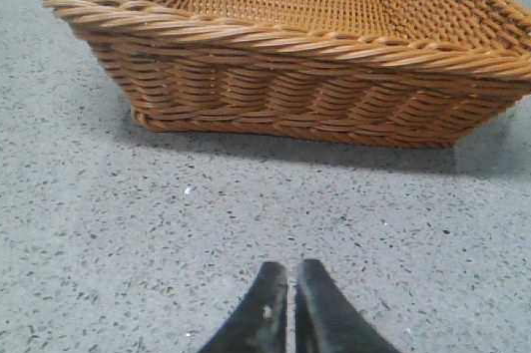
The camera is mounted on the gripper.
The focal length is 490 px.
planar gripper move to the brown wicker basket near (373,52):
right: 34 mm; up: 51 mm
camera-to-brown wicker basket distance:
195 mm
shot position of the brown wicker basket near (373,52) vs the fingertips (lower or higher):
higher
